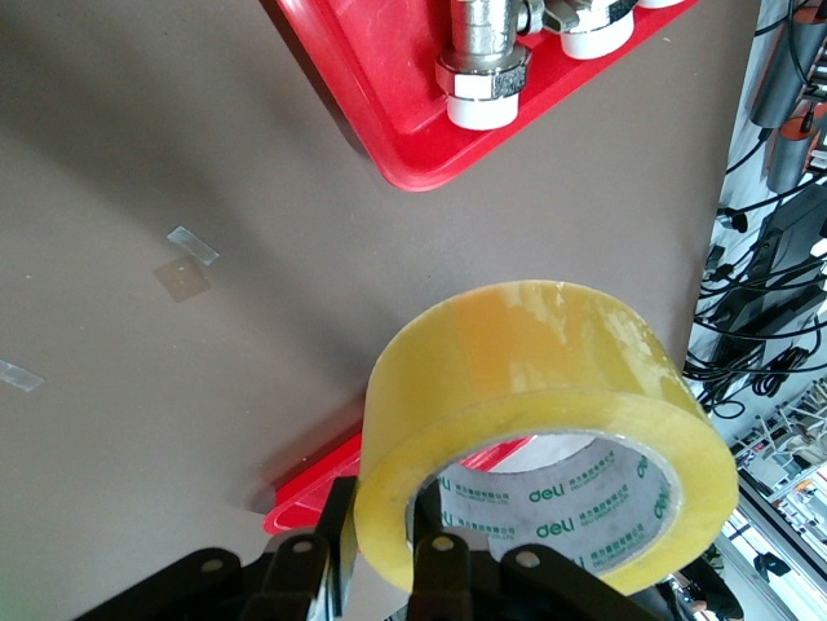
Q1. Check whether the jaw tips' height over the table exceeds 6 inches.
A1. yes

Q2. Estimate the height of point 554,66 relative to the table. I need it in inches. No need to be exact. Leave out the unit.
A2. 1

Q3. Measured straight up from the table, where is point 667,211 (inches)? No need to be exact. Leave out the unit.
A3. 0

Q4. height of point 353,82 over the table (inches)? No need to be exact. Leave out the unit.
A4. 1

